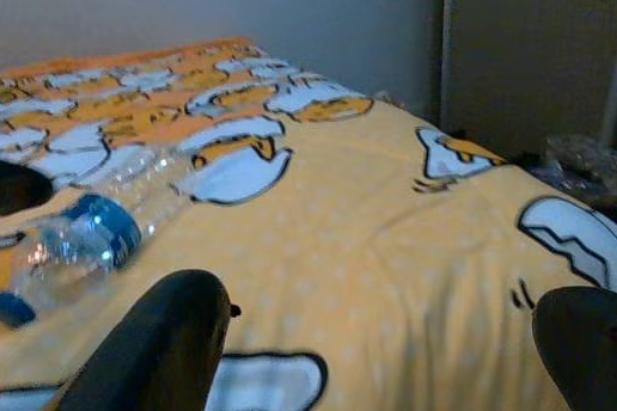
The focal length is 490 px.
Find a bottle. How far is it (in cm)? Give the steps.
Pixel: (74, 247)
Edges: (70, 205), (114, 269)
Size in pixels = sqrt((114 - 70)^2 + (269 - 205)^2) = 78 px
Physical size ≈ 6.1 cm
Distance = focal length * physical size / size in pixels = 490 * 6.1 / 78 = 38.3 cm
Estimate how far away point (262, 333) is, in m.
0.319
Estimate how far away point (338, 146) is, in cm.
54.3
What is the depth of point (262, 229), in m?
0.410
